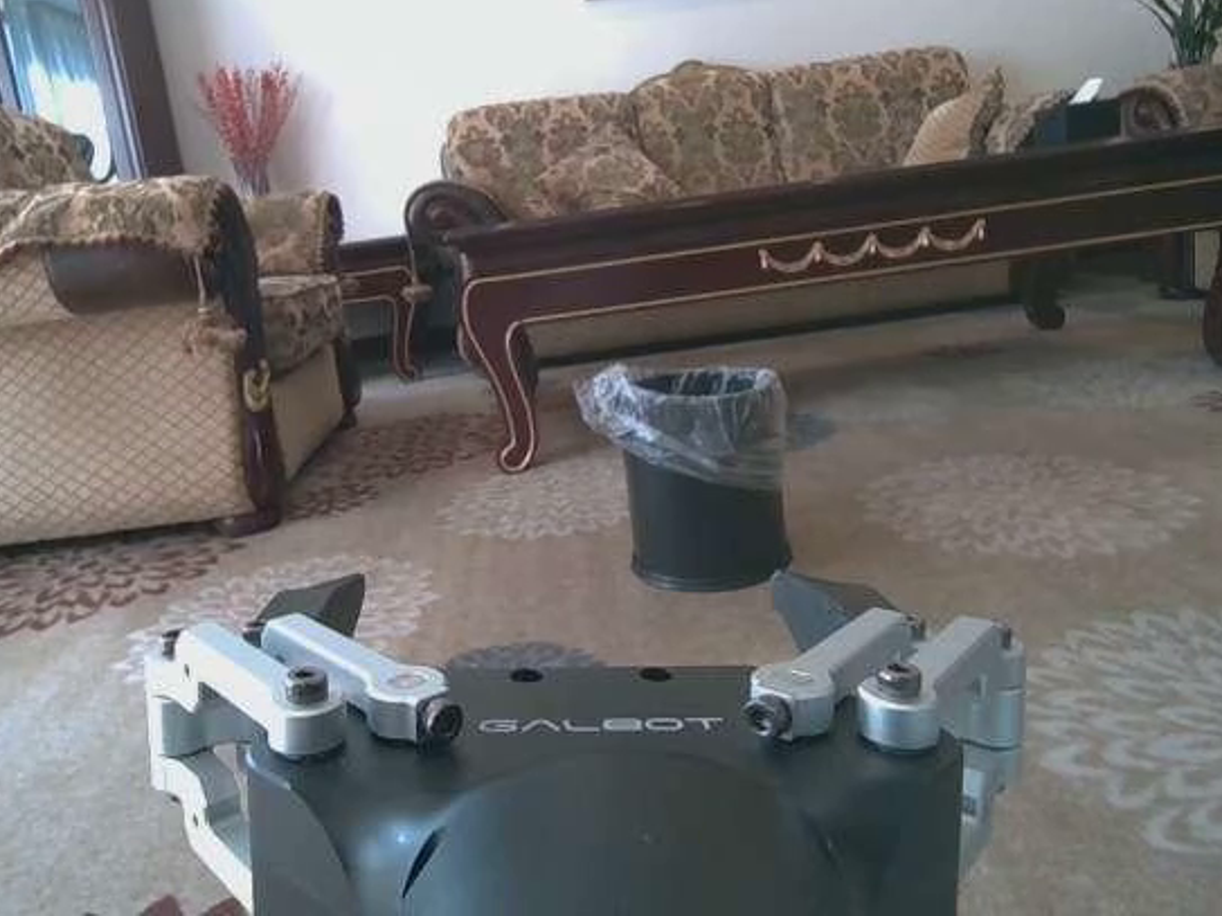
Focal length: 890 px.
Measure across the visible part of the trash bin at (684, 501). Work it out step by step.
True size ≈ 32.2 cm
Edges: (681, 370), (687, 590)
Size in pixels = √((687 − 681)² + (590 − 370)²) = 220 px
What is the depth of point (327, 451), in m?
2.271
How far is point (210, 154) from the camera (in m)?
3.785
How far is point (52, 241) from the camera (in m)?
1.420
